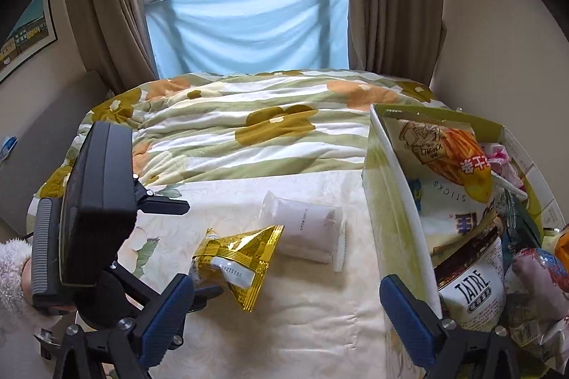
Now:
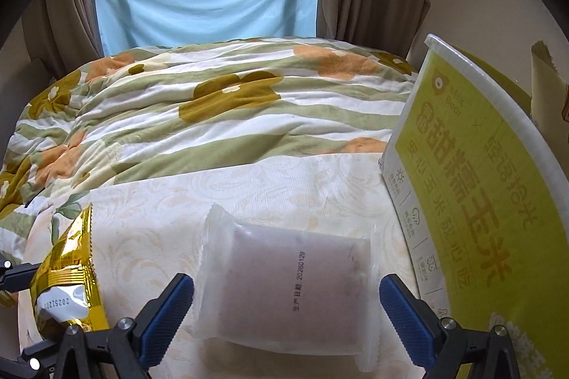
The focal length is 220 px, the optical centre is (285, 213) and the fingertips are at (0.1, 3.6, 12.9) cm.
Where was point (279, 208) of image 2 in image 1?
[301, 196]
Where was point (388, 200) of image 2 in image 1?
[364, 195]
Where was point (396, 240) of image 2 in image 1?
[364, 216]
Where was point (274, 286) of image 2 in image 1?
[293, 221]
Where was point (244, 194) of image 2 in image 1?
[284, 189]
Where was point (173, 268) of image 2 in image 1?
[245, 221]
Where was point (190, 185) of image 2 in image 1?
[255, 184]
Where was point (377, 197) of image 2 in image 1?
[357, 193]
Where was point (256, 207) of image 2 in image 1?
[290, 195]
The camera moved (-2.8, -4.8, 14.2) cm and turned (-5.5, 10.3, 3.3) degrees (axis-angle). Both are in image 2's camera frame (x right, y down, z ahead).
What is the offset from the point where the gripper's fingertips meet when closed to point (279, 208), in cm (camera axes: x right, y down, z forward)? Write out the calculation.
Same point in image 1: (301, 196)
Lens distortion: small
Without the rotation = (301, 196) rotated by (5.5, -10.3, -3.3) degrees = (260, 175)
Parallax in y = 175 - 208 = -33 px
Pixels from centre = 175 - 213 = -38 px
Depth = (focal length * move down - pixels from centre * move ahead) / parallax = (220 * (-4.8) - (-38) * 14.2) / (-33) = (-1056 - (-539.6)) / (-33) = -516.4 / (-33) = 15.6 cm
Right of the camera = (x - centre x) * depth / focal length = (279 - 285) * 15.6 / 220 = -0.4 cm
Down from the camera = (y - centre y) * depth / focal length = (208 - 213) * 15.6 / 220 = -0.4 cm
Offset = (right, down, depth) - fingertips = (-0.4, -0.4, 15.6) - (0.1, 3.6, 12.9) = (-0.5, -4.0, 2.7) cm
Between the fingers? no
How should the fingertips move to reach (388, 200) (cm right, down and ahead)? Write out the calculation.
Same point in image 1: (364, 195)
Lens distortion: small
Without the rotation = (364, 195) rotated by (5.5, -10.3, -3.3) degrees = (321, 172)
Parallax in x = 321 - 388 = -67 px
Pixels from centre = 321 - 285 = 36 px
Depth = (focal length * move right - pixels from centre * move ahead) / parallax = (220 * (-2.8) - 36 * 14.2) / (-67) = (-616 - 511.2) / (-67) = -1127.2 / (-67) = 16.8 cm
Right of the camera ~ 8.5 cm
Down from the camera ~ -1.1 cm
Offset = (right, down, depth) - fingertips = (8.5, -1.1, 16.8) - (0.1, 3.6, 12.9) = (8.4, -4.7, 3.9) cm
Between the fingers? no
